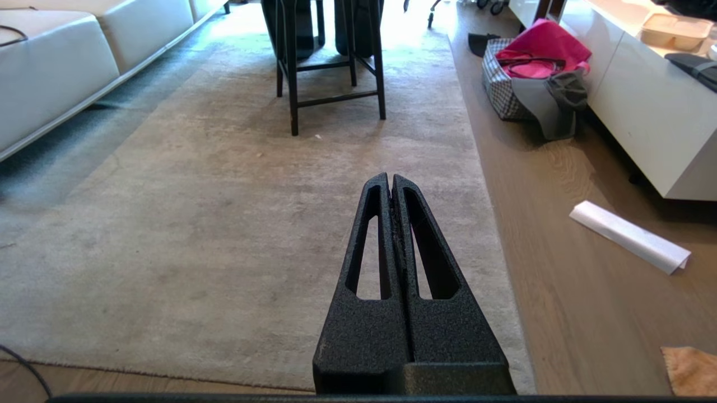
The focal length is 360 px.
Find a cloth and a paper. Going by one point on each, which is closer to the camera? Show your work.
Cloth: pixel (544, 42), depth ≈ 166.0 cm
Paper: pixel (651, 247), depth ≈ 101.4 cm
Depths: 101.4 < 166.0
Answer: paper
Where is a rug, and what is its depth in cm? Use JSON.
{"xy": [177, 210], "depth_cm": 116.0}
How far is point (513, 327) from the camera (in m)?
0.87
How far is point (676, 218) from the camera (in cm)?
115.5
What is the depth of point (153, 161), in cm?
135.4
